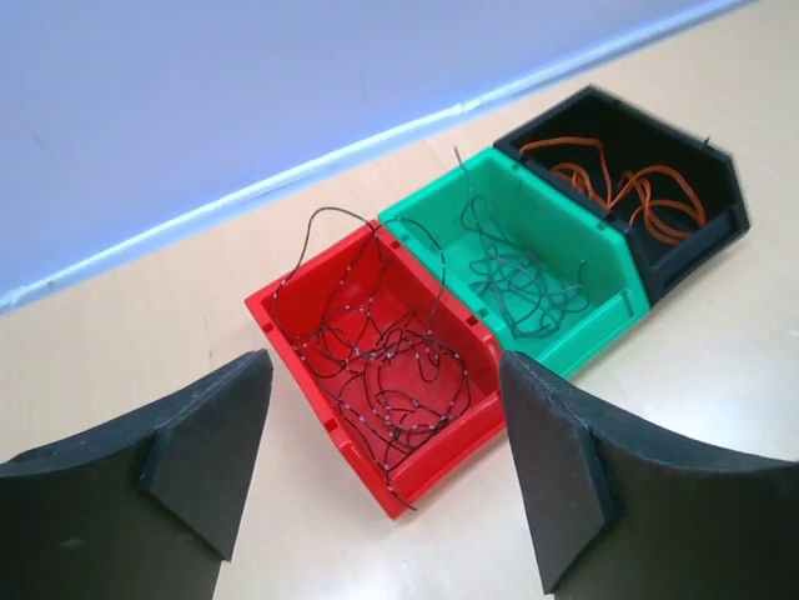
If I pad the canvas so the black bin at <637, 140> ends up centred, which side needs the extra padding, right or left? Right.
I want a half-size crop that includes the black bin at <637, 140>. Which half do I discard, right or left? Left.
